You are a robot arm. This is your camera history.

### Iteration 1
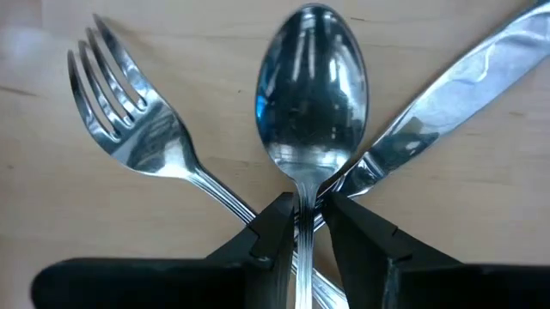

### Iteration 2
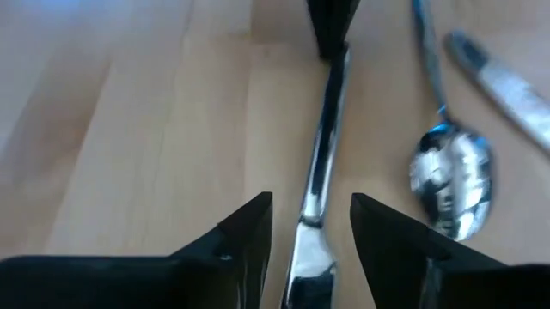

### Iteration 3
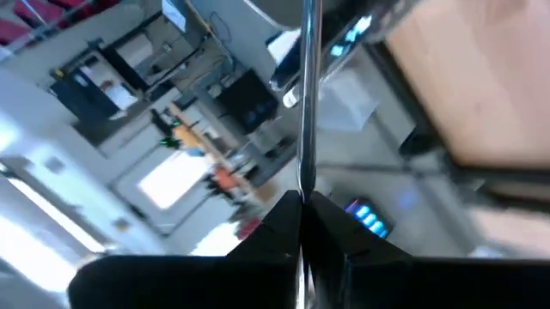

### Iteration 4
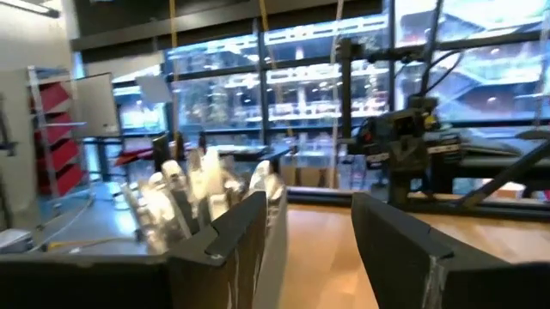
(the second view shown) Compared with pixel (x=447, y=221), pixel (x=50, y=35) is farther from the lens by 8.0 cm.
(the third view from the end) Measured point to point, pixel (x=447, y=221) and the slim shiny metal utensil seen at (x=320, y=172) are 6.1 cm apart.
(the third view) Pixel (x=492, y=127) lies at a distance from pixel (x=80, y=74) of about 308.4 cm.
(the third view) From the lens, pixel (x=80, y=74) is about 251.3 cm away.
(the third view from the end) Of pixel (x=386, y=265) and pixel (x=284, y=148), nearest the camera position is pixel (x=386, y=265).
